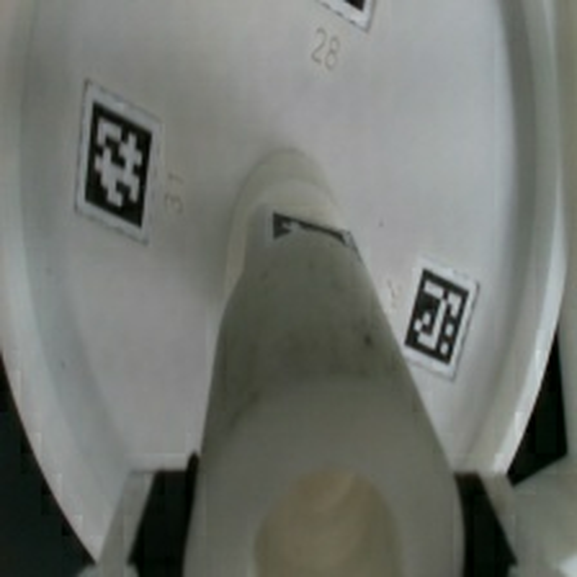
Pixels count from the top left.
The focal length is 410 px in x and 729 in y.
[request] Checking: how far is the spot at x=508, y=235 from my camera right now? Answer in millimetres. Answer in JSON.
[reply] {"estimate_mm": 164}
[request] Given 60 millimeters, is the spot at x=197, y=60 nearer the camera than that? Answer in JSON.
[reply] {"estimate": false}
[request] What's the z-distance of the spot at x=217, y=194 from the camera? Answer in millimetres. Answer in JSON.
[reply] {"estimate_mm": 152}
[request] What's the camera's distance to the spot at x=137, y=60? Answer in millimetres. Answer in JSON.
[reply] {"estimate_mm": 141}
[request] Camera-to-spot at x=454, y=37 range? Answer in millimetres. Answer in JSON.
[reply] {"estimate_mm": 147}
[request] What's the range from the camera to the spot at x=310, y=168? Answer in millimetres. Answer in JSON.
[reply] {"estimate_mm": 150}
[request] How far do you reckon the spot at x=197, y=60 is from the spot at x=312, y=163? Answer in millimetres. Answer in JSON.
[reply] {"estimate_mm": 46}
